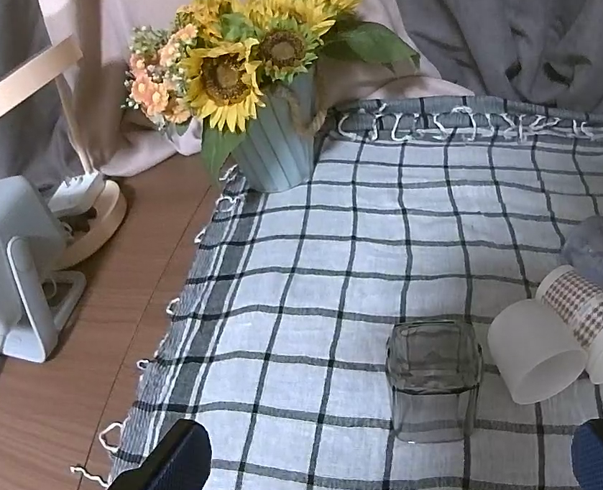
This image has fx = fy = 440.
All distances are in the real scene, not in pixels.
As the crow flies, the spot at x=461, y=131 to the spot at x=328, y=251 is 291 mm.
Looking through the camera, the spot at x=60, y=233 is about 483 mm away.
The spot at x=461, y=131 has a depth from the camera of 599 mm.
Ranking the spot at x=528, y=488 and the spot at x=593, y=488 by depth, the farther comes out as the spot at x=528, y=488.
